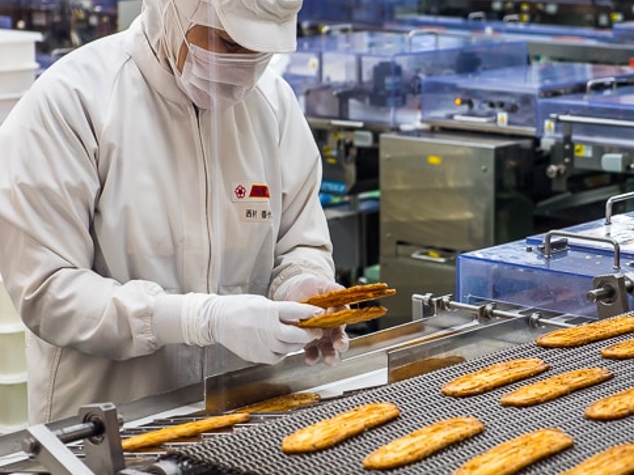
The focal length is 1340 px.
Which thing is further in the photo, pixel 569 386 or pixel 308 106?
pixel 308 106

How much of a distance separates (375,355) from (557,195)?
133 inches

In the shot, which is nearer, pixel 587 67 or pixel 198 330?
pixel 198 330

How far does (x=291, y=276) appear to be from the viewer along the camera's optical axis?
2.48 metres

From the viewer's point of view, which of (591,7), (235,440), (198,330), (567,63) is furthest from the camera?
(591,7)

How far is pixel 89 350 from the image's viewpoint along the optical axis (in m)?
2.28

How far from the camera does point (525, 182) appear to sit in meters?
5.44

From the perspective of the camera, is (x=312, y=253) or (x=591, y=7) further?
(x=591, y=7)

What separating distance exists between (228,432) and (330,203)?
4.14 meters

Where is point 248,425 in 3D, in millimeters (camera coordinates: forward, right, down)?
(1860, -96, 262)

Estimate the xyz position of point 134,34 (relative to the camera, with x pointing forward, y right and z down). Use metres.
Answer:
(2.38, -0.32, -0.36)

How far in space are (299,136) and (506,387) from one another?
84 cm

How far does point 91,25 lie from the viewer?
7546 mm

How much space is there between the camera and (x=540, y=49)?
7177 millimetres

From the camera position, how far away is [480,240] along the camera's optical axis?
5.39 m

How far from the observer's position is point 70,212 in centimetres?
223

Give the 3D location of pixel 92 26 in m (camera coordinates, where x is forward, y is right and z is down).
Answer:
(7.55, -1.26, -1.18)

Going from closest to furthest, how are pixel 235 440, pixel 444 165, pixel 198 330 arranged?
pixel 235 440
pixel 198 330
pixel 444 165

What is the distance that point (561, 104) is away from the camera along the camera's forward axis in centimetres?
533

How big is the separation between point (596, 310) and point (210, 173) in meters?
0.75

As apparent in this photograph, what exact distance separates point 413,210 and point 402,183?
13 centimetres

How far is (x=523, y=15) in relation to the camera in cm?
822

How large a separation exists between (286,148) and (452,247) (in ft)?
9.85
